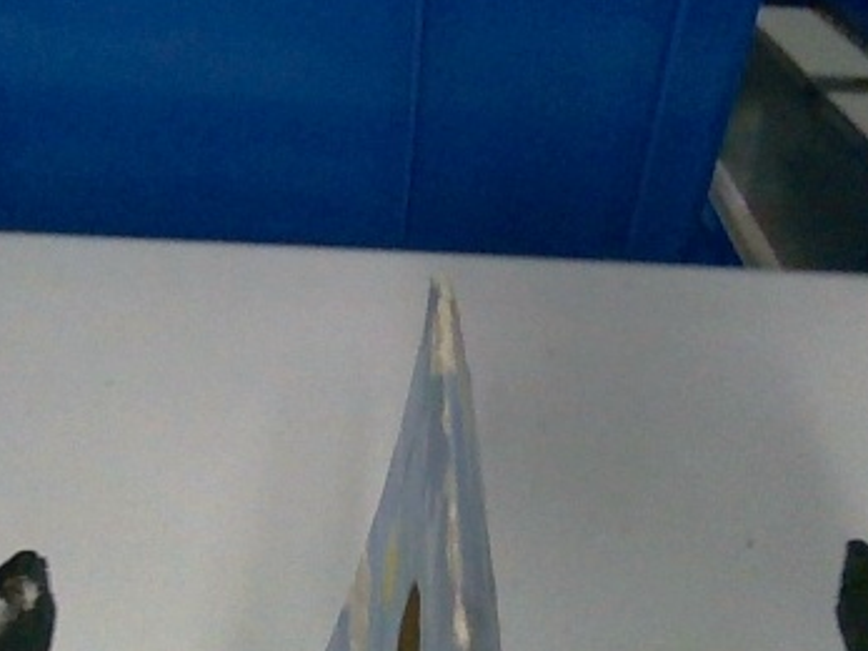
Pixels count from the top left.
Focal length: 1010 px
[request] Tell me the gap between the fingertips and the deep blue bin near (421, 6). No need to be exact. Answer in a sentence.
[reply] The deep blue bin near (421, 6) lies roughly 13 inches from the fingertips.
